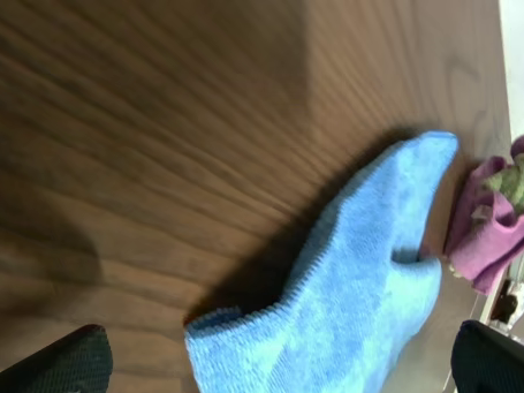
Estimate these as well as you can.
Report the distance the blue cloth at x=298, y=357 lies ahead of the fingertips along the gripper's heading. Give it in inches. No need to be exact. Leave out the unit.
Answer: 3
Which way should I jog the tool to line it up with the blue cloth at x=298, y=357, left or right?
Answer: right
